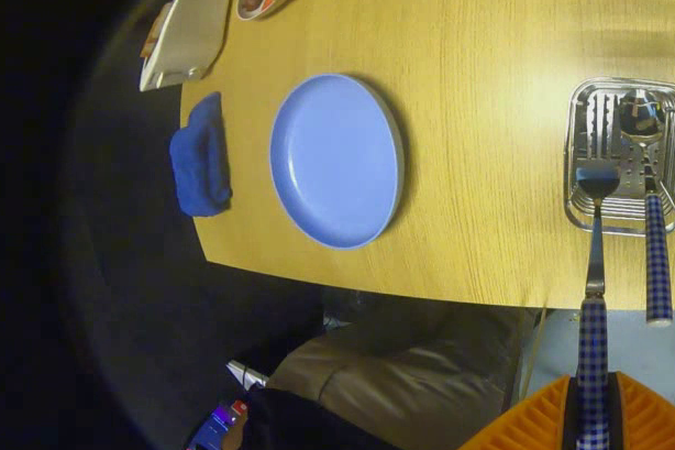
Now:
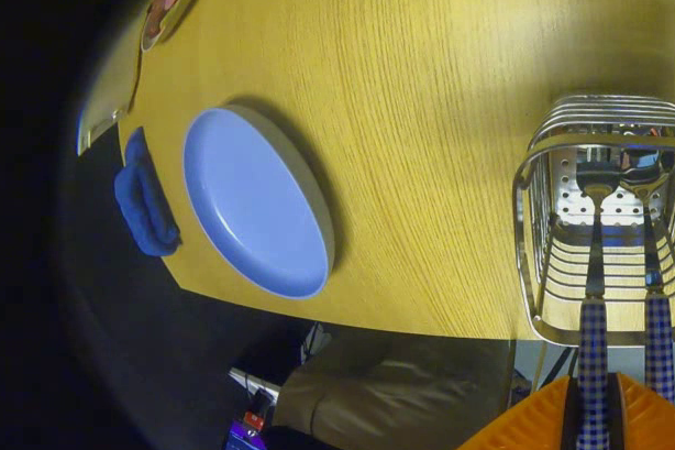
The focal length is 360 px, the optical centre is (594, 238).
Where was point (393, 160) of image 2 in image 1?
[467, 133]
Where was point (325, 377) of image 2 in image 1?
[347, 352]
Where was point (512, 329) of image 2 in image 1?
[534, 292]
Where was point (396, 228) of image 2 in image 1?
[456, 189]
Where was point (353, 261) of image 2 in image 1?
[409, 218]
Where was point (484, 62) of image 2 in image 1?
[546, 69]
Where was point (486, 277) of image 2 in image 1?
[520, 236]
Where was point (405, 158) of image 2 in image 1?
[477, 132]
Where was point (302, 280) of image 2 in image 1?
[355, 233]
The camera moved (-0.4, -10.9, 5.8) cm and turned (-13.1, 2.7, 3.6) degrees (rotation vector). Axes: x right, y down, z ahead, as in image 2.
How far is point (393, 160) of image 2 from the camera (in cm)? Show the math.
Match in image 1: (467, 133)
Lens distortion: too large to triangulate
Estimated depth ≈ 20.8 cm
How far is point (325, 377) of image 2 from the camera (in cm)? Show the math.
Match in image 1: (347, 352)
Lens distortion: too large to triangulate
Estimated depth ≈ 33.7 cm
